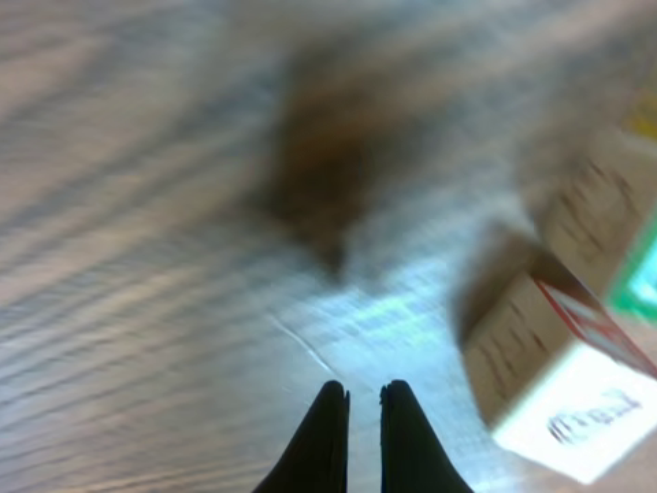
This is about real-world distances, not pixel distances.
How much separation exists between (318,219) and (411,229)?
0.023 meters

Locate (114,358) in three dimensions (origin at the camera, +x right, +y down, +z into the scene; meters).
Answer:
(-0.060, 0.031, 0.128)

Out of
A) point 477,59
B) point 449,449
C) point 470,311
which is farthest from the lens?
point 449,449

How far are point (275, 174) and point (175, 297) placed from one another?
43mm

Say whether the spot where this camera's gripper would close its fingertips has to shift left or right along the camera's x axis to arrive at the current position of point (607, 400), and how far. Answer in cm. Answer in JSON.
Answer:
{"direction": "right", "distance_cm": 5.2}

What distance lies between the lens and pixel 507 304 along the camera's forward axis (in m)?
0.111

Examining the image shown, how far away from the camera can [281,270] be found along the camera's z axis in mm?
114

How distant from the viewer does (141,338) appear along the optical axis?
12.5 centimetres

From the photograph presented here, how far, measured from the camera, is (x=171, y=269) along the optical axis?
115mm

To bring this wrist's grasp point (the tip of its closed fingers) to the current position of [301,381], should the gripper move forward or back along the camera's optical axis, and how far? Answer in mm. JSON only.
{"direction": "forward", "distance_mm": 34}

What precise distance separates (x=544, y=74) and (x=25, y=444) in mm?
178

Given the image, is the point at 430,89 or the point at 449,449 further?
the point at 449,449

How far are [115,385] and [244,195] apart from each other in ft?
0.235

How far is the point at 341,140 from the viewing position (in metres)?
0.100

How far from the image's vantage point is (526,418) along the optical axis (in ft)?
0.300

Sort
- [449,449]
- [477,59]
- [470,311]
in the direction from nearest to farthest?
[477,59]
[470,311]
[449,449]

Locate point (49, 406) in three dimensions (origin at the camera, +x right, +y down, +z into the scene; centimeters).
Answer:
(-8.2, 4.7, 13.6)

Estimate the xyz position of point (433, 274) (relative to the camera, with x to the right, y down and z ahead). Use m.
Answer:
(0.027, 0.007, 0.112)

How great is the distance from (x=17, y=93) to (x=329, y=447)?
0.318 feet

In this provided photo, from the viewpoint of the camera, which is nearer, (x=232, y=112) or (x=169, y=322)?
(x=232, y=112)

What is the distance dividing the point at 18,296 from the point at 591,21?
15.1cm

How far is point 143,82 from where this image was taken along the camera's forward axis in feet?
0.317

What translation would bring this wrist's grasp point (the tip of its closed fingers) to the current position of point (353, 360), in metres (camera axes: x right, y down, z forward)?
(0.001, -0.002, 0.030)

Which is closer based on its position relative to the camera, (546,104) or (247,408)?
(546,104)

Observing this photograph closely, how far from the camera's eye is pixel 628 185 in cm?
8.2

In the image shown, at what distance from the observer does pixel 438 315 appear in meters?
0.117

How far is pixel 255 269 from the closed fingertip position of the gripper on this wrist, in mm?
42
